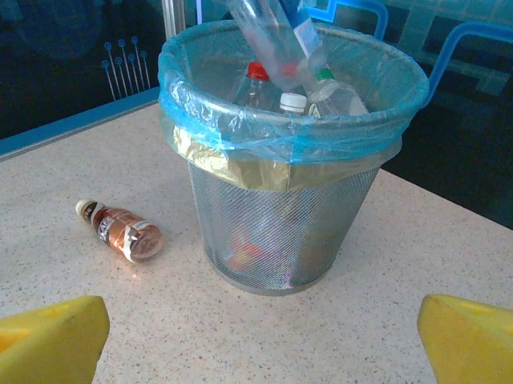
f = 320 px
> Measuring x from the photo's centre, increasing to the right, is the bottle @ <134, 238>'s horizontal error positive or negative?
Negative
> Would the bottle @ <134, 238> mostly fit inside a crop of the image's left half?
Yes
